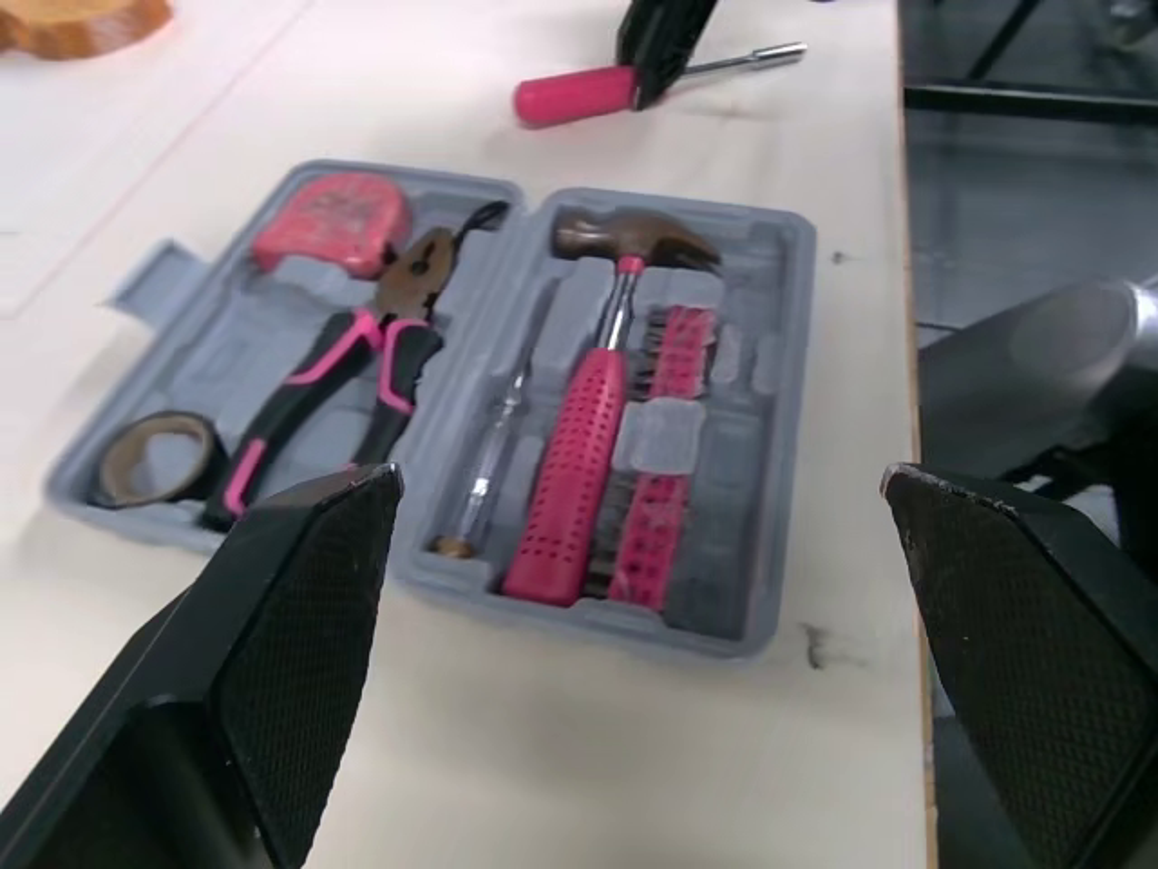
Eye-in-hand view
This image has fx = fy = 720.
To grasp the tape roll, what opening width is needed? Roughly 47 millimetres
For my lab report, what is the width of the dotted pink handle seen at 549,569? Roughly 22 millimetres
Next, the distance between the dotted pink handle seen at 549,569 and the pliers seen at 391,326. Roughly 124 millimetres
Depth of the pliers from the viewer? Roughly 286 millimetres
